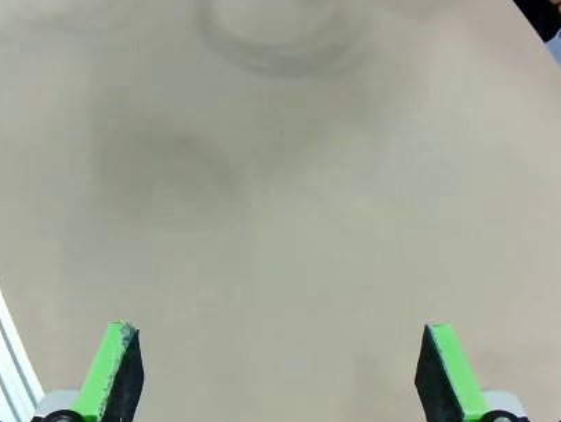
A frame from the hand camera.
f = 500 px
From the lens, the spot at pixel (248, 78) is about 44.2 cm away.
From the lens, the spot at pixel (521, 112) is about 45.9 cm away.
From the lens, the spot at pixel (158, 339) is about 38.2 cm away.
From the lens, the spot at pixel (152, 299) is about 39.0 cm away.
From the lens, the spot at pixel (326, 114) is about 44.0 cm away.
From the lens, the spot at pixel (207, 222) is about 40.9 cm away.
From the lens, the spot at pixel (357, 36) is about 46.2 cm away.
